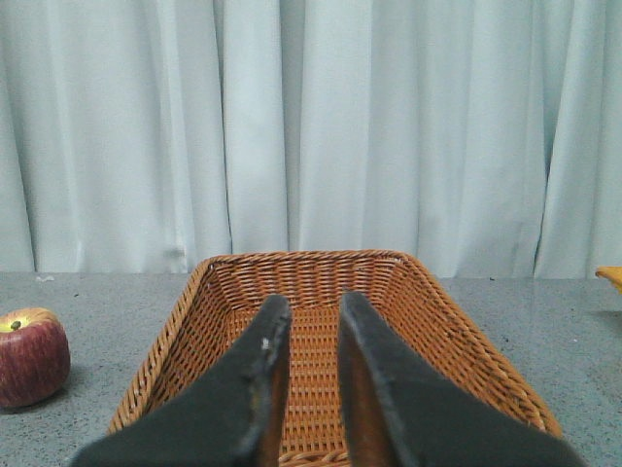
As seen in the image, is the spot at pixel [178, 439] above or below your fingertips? In the image, the spot at pixel [178, 439] is below the fingertips.
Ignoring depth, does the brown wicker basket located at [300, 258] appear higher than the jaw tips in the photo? Yes.
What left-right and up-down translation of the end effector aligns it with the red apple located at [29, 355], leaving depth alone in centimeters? 20.8 cm left and 15.5 cm down in the tool frame.
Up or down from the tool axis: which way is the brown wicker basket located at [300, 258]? For pointing at the brown wicker basket located at [300, 258], the required vertical shift in the tool frame is down.
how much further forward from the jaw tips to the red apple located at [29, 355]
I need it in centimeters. 20.9 cm forward.
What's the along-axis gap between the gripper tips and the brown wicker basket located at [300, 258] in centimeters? Something like 39.6 cm.
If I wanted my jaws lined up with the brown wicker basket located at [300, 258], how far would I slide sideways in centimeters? Roughly 0.7 cm left.
